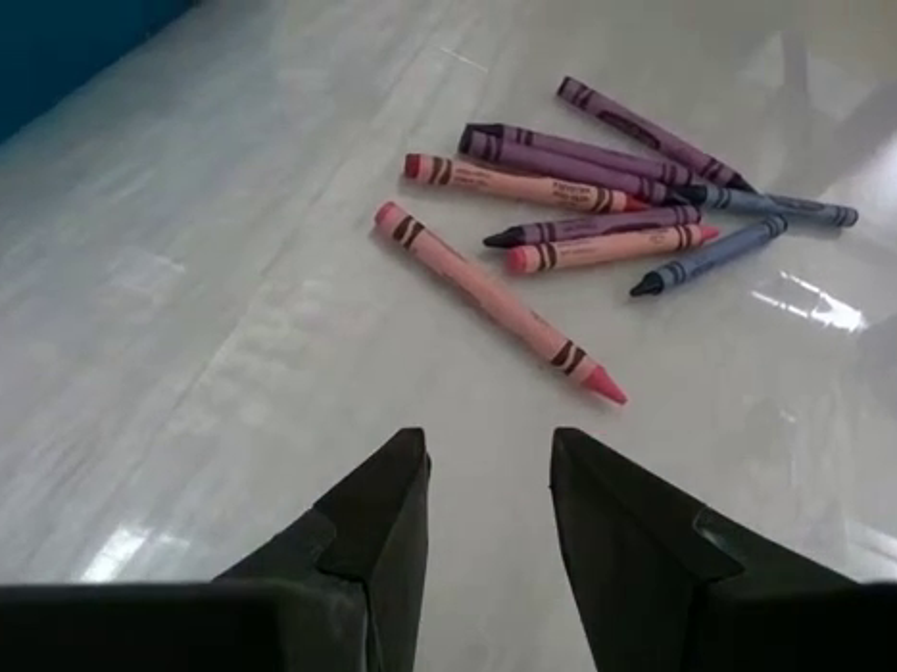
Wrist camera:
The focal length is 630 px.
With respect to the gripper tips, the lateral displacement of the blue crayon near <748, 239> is 10.9 centimetres to the right.
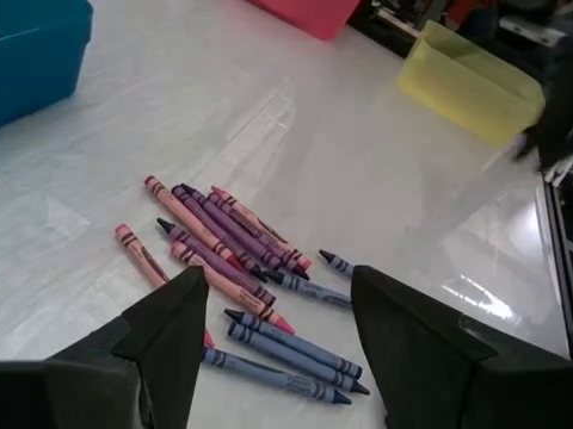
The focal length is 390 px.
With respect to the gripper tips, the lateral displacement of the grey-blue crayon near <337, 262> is 5.8 centimetres to the right.
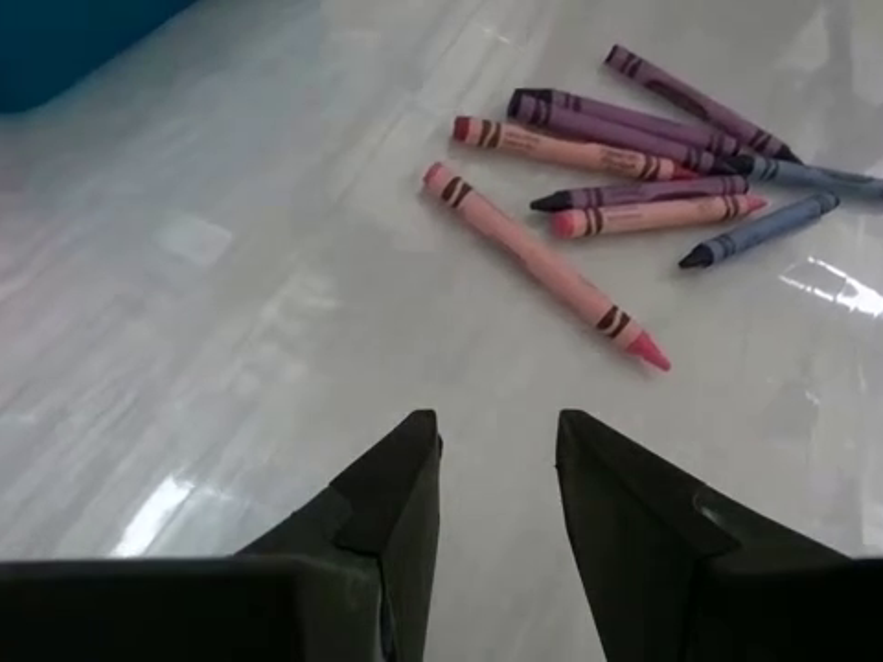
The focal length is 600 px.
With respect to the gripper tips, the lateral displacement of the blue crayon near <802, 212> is 12.9 centimetres to the right.
